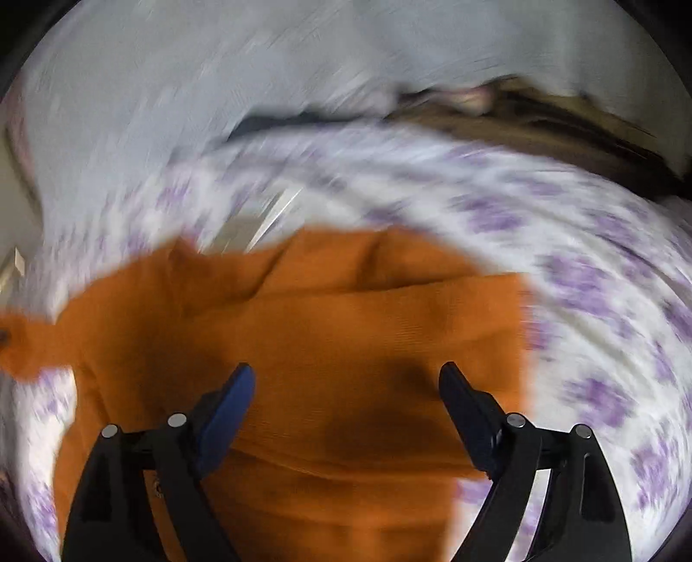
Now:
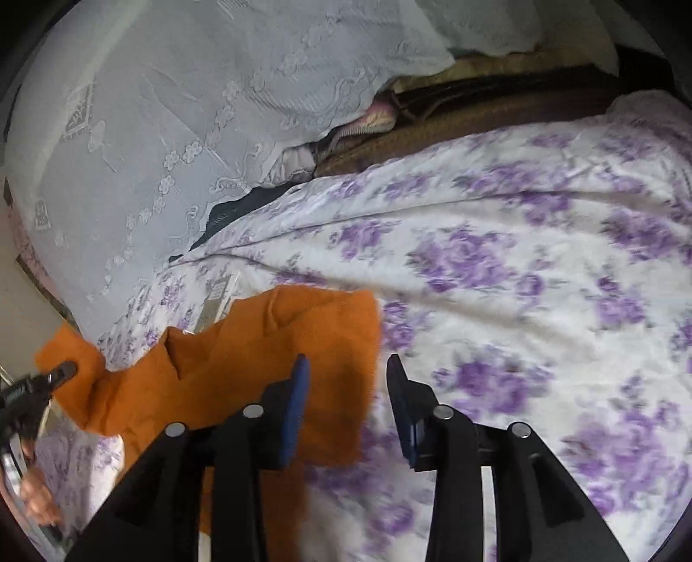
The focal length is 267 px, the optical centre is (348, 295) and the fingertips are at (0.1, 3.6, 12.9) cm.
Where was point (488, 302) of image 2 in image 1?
[602, 330]
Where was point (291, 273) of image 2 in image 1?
[392, 220]
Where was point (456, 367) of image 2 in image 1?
[586, 381]
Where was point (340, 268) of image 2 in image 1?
[465, 238]
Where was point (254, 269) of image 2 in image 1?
[326, 197]
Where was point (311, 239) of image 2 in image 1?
[422, 191]
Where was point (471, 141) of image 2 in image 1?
[581, 175]
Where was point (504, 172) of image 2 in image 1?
[615, 223]
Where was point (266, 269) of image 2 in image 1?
[347, 203]
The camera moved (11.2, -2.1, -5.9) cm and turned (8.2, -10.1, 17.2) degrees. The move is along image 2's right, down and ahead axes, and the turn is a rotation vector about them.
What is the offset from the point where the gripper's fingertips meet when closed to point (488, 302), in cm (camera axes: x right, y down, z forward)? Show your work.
Match in image 1: (602, 330)
Lens distortion: too large to triangulate
Estimated depth ≈ 14.7 cm
Right of the camera ≈ 8.5 cm
Down from the camera ≈ 0.4 cm
From the fingertips = (right, down, depth) − fingertips = (8.5, 0.4, 14.7) − (0.1, 3.6, 12.9) = (8.4, -3.2, 1.8) cm
Between the fingers? no
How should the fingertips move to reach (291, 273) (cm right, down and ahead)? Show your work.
Match in image 1: (392, 220)
Lens distortion: small
With the camera's turn undone = (392, 220) rotated by (-8.2, 10.1, -17.2) degrees = (420, 241)
Disparity in x = 420 − 291 = 129 px
Pixels from centre = 420 − 348 = 72 px
Depth = (focal length × move right − pixels from centre × move ahead) / disparity = (267 × 11.2 − 72 × (-5.9)) / 129 = (2990.4 − (-424.8)) / 129 = 3415.2 / 129 = 26.5 cm
Right of the camera = (x − centre x) × depth / focal length = (291 − 348) × 26.5 / 267 = -5.7 cm
Down from the camera = (y − centre y) × depth / focal length = (273 − 295) × 26.5 / 267 = -2.2 cm
From the fingertips = (right, down, depth) − fingertips = (-5.7, -2.2, 26.5) − (0.1, 3.6, 12.9) = (-5.8, -5.8, 13.6) cm
Between the fingers? no
